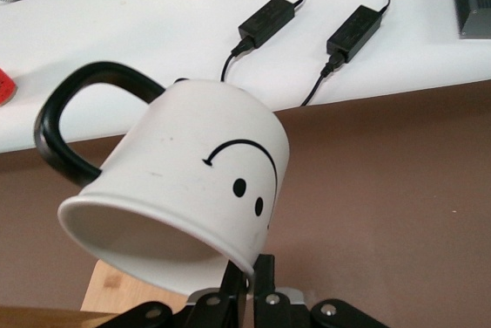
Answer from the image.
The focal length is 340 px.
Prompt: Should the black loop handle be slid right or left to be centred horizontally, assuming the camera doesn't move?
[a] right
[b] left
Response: [a]

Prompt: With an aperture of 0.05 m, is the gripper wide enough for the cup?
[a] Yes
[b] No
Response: [b]

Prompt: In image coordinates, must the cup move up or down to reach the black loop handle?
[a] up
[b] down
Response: [a]

